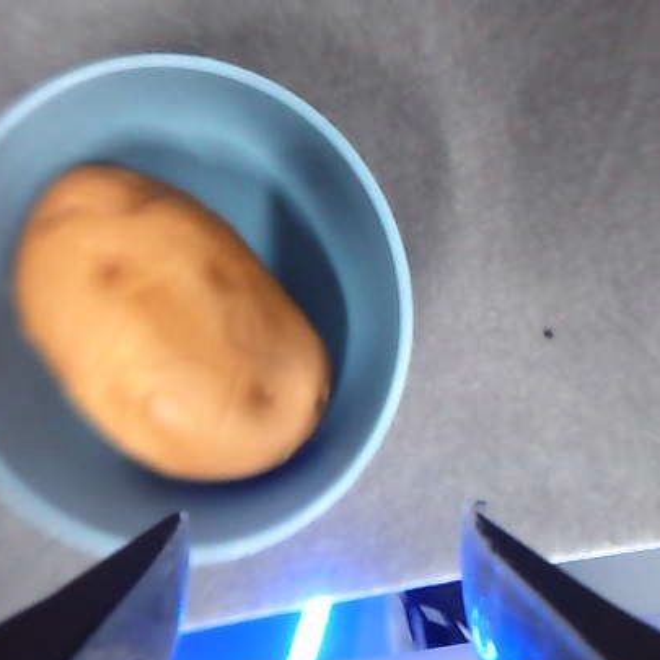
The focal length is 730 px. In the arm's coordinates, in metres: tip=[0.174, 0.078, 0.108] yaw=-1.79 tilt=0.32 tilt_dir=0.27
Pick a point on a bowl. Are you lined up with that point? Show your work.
Bowl: at (300, 220)
Going straight down, the gripper lands at: (362, 476)
Error right in the image ≈ -0.024 m
Error up in the image ≈ 0.068 m
Image right, in the arm's axes = (cos(yaw), sin(yaw)) = (cos(-1.79), sin(-1.79)) = (-0.217, -0.976)
Image up, in the arm's axes = (-sin(yaw), cos(yaw)) = (0.976, -0.217)
Move = error right × image right + error up × image up = -0.024 × (-0.217, -0.976) + 0.068 × (0.976, -0.217) = (0.072, 0.009) m
Target = tip + move = (0.174, 0.078) + (0.072, 0.009) = (0.246, 0.087) m
Distance to move = √(0.072² + 0.009²) = 0.073 m
Lined up (within 0.02 m)? 0.073 ≥ 0.02, so no
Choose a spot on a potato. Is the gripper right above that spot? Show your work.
Potato: at (171, 346)
Going straight down, the gripper lands at: (362, 476)
Error right in the image ≈ -0.046 m
Error up in the image ≈ 0.032 m
Image right, in the arm's axes = (cos(yaw), sin(yaw)) = (cos(-1.79), sin(-1.79)) = (-0.217, -0.976)
Image up, in the arm's axes = (-sin(yaw), cos(yaw)) = (0.976, -0.217)
Move = error right × image right + error up × image up = -0.046 × (-0.217, -0.976) + 0.032 × (0.976, -0.217) = (0.041, 0.038) m
Target = tip + move = (0.174, 0.078) + (0.041, 0.038) = (0.215, 0.116) m
Distance to move = √(0.041² + 0.038²) = 0.056 m
Lined up (within 0.02 m)? 0.056 ≥ 0.02, so no
